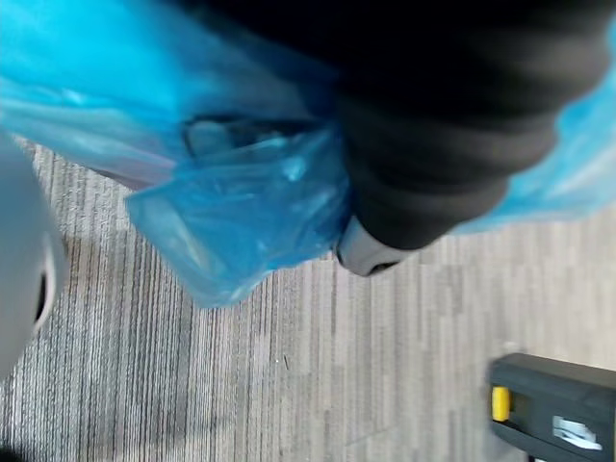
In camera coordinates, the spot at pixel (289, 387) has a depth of 64 cm.
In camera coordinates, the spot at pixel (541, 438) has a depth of 92 cm.
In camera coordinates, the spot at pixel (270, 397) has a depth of 61 cm.
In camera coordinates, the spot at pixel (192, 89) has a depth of 8 cm.
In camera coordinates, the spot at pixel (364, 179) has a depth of 7 cm.
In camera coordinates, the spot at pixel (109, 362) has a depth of 46 cm.
